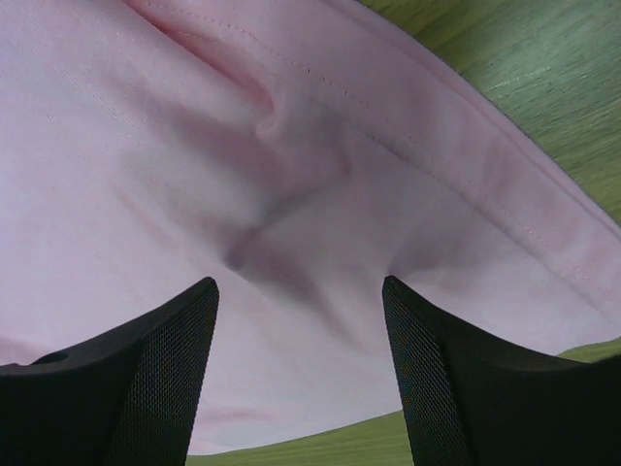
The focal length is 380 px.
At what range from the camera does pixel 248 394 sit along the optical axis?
0.24 meters

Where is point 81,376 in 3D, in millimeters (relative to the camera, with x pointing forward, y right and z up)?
(63, -39, -24)

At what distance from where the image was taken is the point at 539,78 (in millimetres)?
103

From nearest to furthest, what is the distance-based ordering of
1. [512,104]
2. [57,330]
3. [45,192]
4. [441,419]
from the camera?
[441,419] < [512,104] < [45,192] < [57,330]

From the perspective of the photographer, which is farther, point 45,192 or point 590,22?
point 45,192

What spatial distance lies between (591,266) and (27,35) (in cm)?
20.8

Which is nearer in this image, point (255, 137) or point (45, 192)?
point (255, 137)

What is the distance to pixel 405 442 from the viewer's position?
0.24 m

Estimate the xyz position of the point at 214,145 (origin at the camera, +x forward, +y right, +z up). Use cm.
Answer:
(13.4, -3.5, 3.2)

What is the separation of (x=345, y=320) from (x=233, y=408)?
126 millimetres

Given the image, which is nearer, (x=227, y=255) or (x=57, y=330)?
(x=227, y=255)

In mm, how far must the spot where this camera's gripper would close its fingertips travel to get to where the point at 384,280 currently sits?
35

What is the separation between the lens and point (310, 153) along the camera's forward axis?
0.424 ft

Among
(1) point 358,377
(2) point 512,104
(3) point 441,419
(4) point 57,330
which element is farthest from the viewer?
(4) point 57,330

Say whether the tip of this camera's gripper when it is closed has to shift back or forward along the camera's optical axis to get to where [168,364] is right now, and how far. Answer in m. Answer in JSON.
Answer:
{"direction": "back", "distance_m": 0.050}

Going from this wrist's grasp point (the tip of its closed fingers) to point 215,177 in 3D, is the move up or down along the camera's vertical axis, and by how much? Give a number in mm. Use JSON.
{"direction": "up", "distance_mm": 41}

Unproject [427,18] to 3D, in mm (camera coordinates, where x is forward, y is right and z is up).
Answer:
(99, 30, 57)

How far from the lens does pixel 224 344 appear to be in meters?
0.21

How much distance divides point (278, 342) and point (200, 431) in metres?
0.15

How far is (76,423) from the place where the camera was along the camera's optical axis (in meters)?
0.06

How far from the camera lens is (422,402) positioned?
0.10 meters

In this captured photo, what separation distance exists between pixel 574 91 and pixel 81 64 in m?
0.15

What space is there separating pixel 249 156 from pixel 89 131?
0.06m

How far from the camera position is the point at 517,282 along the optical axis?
146 millimetres

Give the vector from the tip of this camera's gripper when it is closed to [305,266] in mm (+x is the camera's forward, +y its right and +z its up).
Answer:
(13, 3, 6)

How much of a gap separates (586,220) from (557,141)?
0.03m

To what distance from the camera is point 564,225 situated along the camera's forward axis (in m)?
0.13
